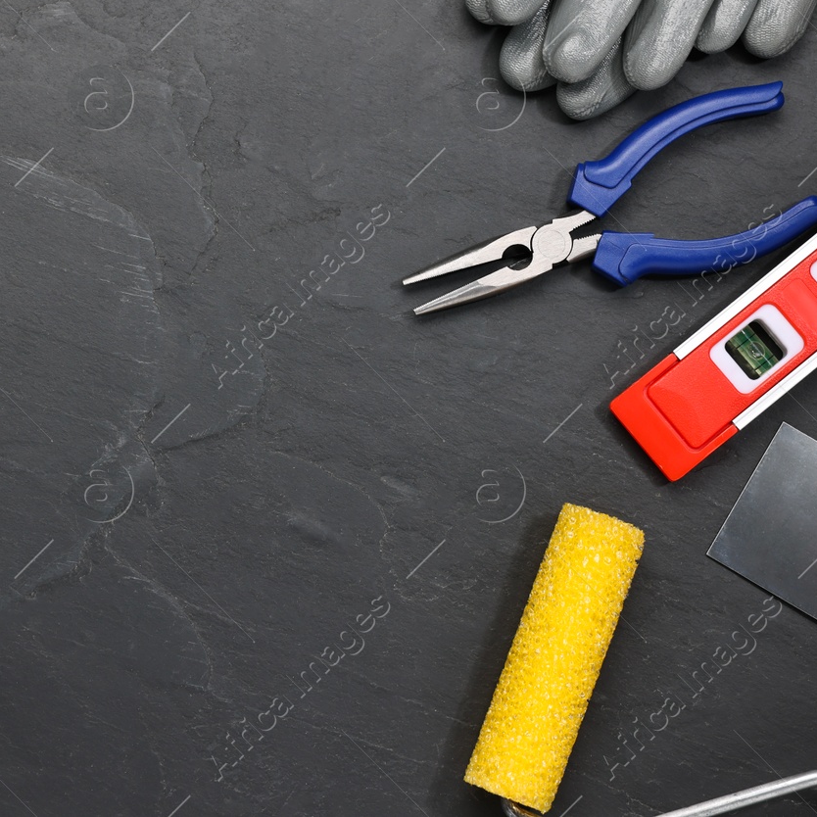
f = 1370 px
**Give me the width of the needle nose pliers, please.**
49 mm

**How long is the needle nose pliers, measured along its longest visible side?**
160 mm

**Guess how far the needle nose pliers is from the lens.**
519 mm

